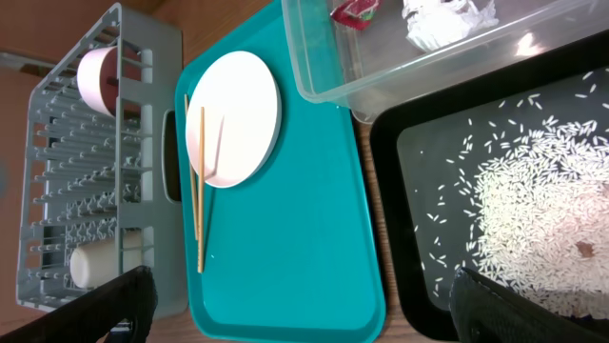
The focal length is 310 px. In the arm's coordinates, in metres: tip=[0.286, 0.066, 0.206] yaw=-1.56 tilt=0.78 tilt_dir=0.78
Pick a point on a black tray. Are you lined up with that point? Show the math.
Black tray: at (582, 56)
Going straight down, the gripper lands at: (441, 231)
Gap right in the image: about 0.096 m
Gap up in the image: about 0.122 m
Image right, in the arm's axes = (cos(yaw), sin(yaw)) = (cos(-1.56), sin(-1.56)) = (0.011, -1.000)
Image up, in the arm's axes = (-sin(yaw), cos(yaw)) = (1.000, 0.011)
Move = gap right * image right + gap up * image up = 0.096 * (0.011, -1.000) + 0.122 * (1.000, 0.011) = (0.123, -0.095) m
Goal = tip + move = (0.286, 0.066) + (0.123, -0.095) = (0.409, -0.029) m
Distance to move = sqrt(0.123^2 + (-0.095)^2) = 0.155 m
Lined up (within 0.02 m)? 0.155 >= 0.02, so no
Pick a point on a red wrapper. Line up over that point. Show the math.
Red wrapper: at (349, 15)
Going straight down, the gripper lands at: (441, 231)
Gap right in the image: about -0.070 m
Gap up in the image: about 0.207 m
Image right, in the arm's axes = (cos(yaw), sin(yaw)) = (cos(-1.56), sin(-1.56)) = (0.011, -1.000)
Image up, in the arm's axes = (-sin(yaw), cos(yaw)) = (1.000, 0.011)
Move = gap right * image right + gap up * image up = -0.070 * (0.011, -1.000) + 0.207 * (1.000, 0.011) = (0.206, 0.072) m
Goal = tip + move = (0.286, 0.066) + (0.206, 0.072) = (0.492, 0.138) m
Distance to move = sqrt(0.206^2 + 0.072^2) = 0.218 m
Lined up to begin with (within 0.02 m)? 0.218 >= 0.02, so no
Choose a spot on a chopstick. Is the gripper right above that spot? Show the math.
Chopstick: at (202, 130)
Going straight down, the gripper lands at: (441, 231)
Gap right in the image: about -0.320 m
Gap up in the image: about 0.128 m
Image right, in the arm's axes = (cos(yaw), sin(yaw)) = (cos(-1.56), sin(-1.56)) = (0.011, -1.000)
Image up, in the arm's axes = (-sin(yaw), cos(yaw)) = (1.000, 0.011)
Move = gap right * image right + gap up * image up = -0.320 * (0.011, -1.000) + 0.128 * (1.000, 0.011) = (0.124, 0.321) m
Goal = tip + move = (0.286, 0.066) + (0.124, 0.321) = (0.410, 0.387) m
Distance to move = sqrt(0.124^2 + 0.321^2) = 0.344 m
Lined up (within 0.02 m)? 0.344 >= 0.02, so no
